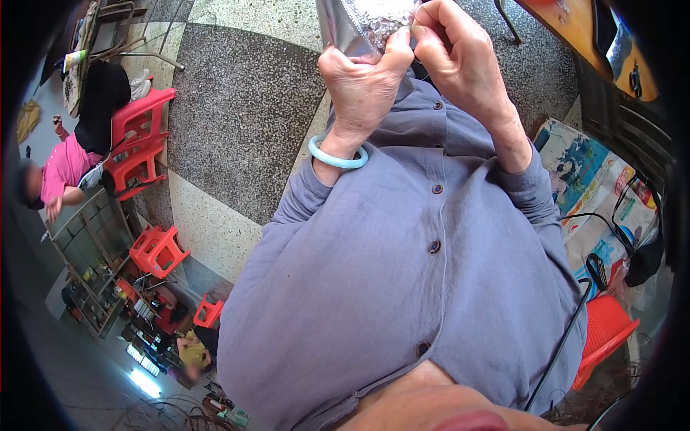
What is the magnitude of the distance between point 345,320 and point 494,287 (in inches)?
4.70

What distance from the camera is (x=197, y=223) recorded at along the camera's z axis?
160.7 cm

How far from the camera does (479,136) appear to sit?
23.9 cm

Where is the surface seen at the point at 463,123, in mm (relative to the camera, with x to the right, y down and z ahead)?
(165, -124, 249)

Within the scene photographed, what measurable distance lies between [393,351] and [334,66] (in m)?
0.207

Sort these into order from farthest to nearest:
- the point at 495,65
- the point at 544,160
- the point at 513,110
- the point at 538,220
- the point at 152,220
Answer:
the point at 152,220 > the point at 544,160 > the point at 538,220 > the point at 513,110 > the point at 495,65

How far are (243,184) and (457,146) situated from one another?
4.100ft

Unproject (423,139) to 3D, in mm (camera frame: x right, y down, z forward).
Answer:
(101, -94, 250)

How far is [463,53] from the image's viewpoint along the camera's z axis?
0.356 ft

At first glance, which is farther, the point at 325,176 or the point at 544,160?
the point at 544,160

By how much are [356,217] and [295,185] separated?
10.9cm

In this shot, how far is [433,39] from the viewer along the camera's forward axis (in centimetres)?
11.6

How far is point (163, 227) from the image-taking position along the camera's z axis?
179.9cm

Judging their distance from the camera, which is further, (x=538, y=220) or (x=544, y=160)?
(x=544, y=160)

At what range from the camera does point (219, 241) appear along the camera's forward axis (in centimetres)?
165.1

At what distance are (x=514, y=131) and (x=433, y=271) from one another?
0.487 feet

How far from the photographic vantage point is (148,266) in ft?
4.930

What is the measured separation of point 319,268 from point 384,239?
0.065m

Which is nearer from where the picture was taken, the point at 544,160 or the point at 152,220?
the point at 544,160

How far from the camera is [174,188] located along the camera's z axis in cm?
143.0

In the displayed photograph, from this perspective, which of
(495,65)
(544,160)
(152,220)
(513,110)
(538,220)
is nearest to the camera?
(495,65)

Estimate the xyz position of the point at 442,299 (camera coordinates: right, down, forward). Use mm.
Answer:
(69, 58, 132)

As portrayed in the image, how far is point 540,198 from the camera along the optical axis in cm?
19.1
